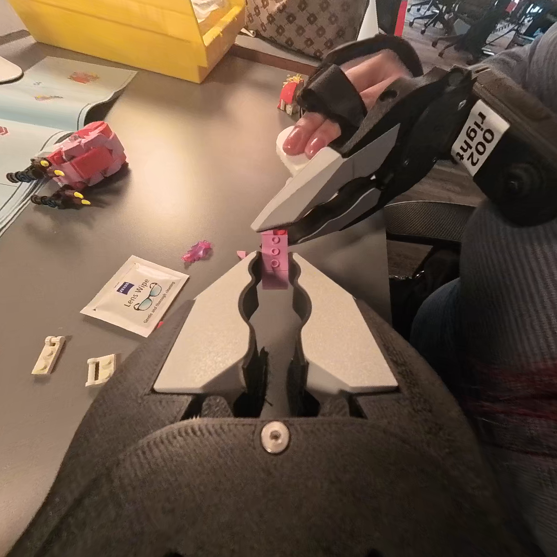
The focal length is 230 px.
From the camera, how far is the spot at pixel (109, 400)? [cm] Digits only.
6.0
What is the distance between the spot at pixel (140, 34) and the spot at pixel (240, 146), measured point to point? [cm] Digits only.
22.6
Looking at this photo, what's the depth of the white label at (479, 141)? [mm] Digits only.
151
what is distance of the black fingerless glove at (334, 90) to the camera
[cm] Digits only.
13.3
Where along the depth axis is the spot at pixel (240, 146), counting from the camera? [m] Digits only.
0.295
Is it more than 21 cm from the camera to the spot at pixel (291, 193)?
no
